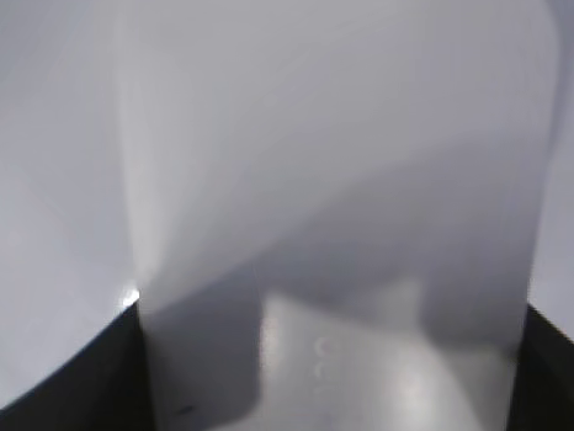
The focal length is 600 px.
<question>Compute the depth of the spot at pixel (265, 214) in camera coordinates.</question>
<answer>0.094 metres</answer>
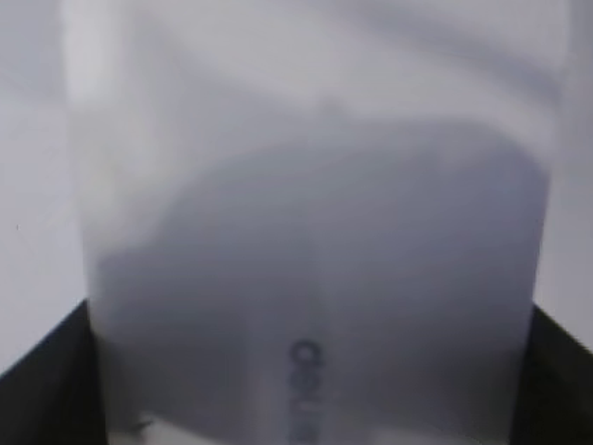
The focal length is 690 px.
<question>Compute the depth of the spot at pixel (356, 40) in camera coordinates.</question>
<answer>0.088 metres</answer>
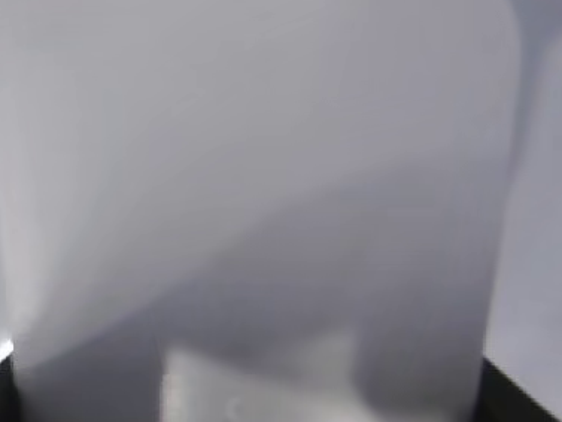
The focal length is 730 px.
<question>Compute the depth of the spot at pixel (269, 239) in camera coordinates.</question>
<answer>0.091 metres</answer>
